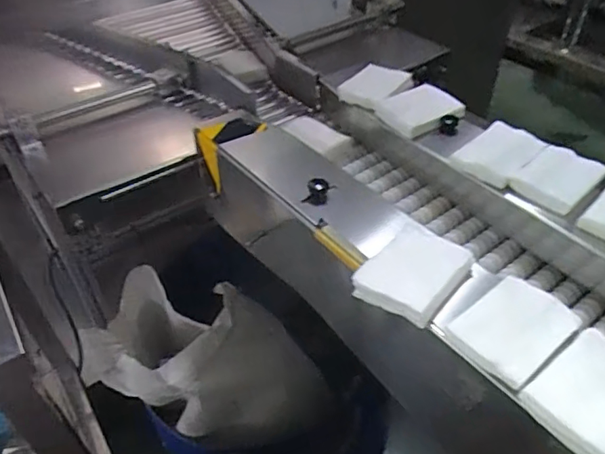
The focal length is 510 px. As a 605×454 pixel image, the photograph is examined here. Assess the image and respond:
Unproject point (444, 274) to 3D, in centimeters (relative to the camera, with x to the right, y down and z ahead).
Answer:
(13.1, 4.4, 47.2)

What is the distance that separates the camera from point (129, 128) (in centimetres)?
78.9

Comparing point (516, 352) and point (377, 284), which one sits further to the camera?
point (377, 284)

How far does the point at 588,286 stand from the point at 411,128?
289mm

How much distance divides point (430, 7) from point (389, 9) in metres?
0.114

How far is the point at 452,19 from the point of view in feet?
4.064

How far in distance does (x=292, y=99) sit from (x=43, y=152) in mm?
407

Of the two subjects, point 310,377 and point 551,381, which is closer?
point 551,381

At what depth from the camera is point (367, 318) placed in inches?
41.37

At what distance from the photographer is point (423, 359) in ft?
3.522

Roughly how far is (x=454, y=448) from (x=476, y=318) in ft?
2.546

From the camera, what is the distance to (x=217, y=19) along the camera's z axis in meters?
1.198

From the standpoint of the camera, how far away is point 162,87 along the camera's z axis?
859 millimetres

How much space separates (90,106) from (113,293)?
1.316ft

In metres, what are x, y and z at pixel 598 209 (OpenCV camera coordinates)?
(0.311, -0.018, 0.540)

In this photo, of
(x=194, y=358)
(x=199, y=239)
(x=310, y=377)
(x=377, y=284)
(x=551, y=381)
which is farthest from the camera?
(x=199, y=239)

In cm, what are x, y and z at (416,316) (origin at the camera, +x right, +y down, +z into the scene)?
(9.9, 7.7, 44.5)

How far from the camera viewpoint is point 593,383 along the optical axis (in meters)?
0.398

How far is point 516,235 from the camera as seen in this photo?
63.7 centimetres

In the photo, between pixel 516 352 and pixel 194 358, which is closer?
pixel 516 352

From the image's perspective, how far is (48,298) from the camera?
1030 millimetres

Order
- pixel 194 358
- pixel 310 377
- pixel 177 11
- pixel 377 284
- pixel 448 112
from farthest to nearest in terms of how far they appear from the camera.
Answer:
pixel 177 11
pixel 310 377
pixel 194 358
pixel 448 112
pixel 377 284

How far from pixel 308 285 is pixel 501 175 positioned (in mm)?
489
